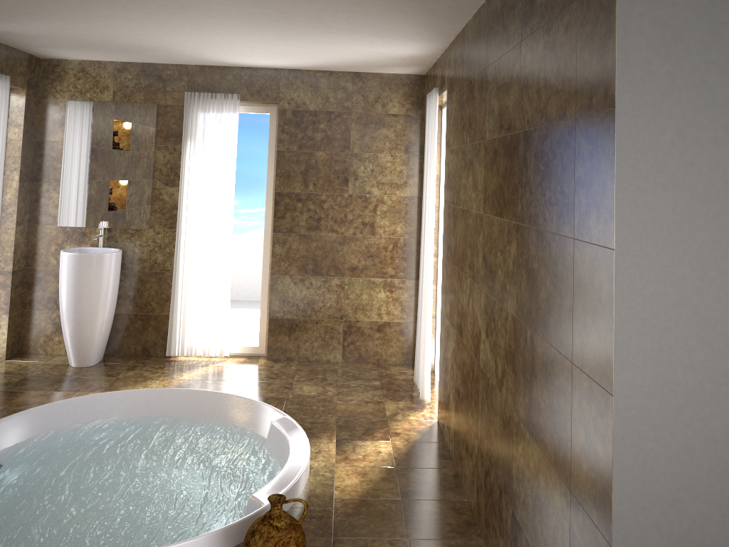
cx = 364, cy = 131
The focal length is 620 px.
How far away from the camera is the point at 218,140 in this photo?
5.32 meters

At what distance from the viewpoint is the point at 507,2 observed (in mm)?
2689

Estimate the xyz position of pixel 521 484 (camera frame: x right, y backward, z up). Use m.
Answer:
(0.57, -2.22, -1.27)

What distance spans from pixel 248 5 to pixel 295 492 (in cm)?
242

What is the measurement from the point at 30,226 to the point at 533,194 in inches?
182

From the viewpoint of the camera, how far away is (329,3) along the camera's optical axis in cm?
328

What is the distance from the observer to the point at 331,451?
3.26 meters

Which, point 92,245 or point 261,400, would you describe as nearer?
point 261,400

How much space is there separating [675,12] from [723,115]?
0.95ft

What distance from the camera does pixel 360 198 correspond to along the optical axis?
5332 millimetres

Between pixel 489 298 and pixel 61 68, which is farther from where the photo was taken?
pixel 61 68

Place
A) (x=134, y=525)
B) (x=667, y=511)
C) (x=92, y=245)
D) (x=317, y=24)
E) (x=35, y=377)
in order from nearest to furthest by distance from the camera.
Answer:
(x=667, y=511), (x=134, y=525), (x=317, y=24), (x=35, y=377), (x=92, y=245)

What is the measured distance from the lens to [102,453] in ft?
10.6

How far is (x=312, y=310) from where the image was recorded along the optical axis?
17.2ft

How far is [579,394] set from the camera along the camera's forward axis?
5.65 feet

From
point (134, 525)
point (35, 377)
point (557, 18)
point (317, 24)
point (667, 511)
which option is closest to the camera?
point (667, 511)

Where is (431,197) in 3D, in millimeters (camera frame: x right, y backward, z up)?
(487, -4456, -476)

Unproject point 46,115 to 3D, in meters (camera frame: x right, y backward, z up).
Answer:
(-2.73, -5.29, 0.14)

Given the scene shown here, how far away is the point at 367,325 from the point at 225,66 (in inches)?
101

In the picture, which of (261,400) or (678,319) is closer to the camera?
(678,319)

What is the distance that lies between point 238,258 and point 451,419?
4.71 meters

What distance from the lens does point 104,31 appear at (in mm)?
4184

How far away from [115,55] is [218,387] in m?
2.74
